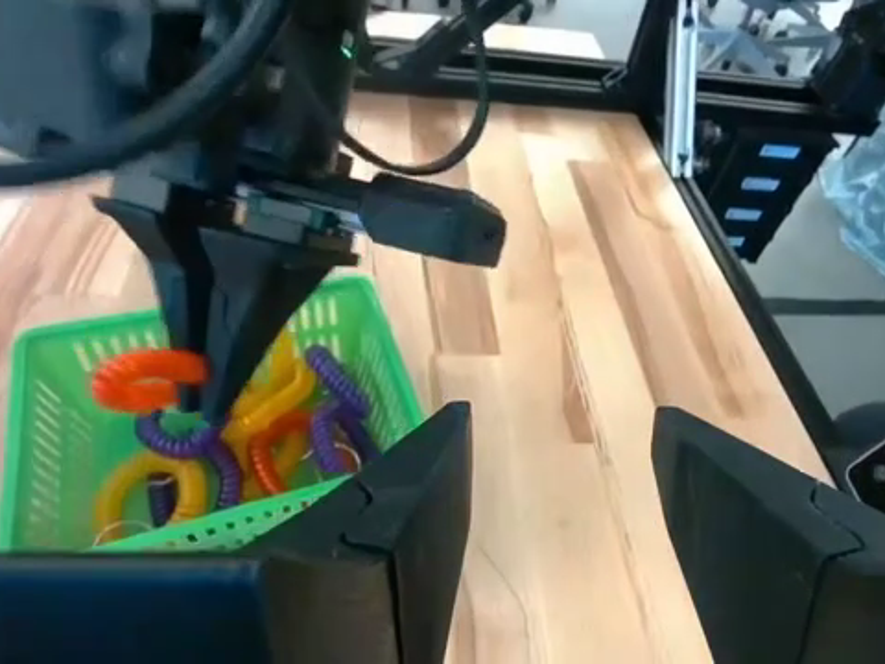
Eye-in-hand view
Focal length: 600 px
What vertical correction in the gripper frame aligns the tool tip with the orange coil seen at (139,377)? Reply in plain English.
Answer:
The gripper's vertical error to the orange coil seen at (139,377), expressed in its own frame, is 24 mm down.
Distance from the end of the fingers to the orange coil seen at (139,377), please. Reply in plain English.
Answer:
Measured at the fingertips, my distance to the orange coil seen at (139,377) is 159 mm.
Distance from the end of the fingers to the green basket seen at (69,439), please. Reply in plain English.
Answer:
Measured at the fingertips, my distance to the green basket seen at (69,439) is 254 mm.
